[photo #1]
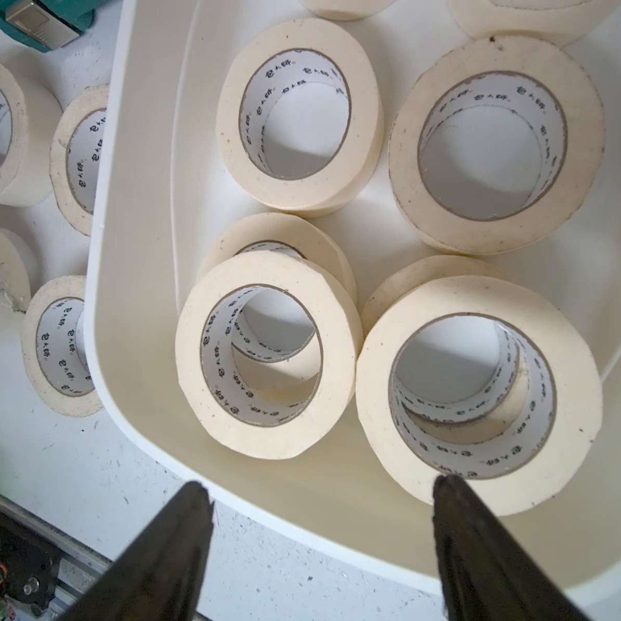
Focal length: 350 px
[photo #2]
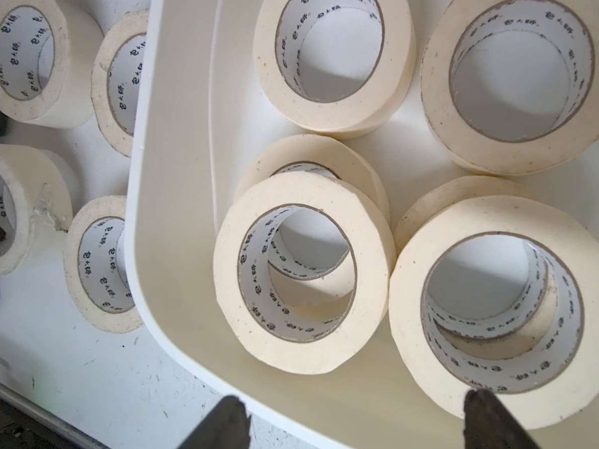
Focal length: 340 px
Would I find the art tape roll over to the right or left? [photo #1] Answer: Left
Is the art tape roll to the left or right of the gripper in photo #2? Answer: Left
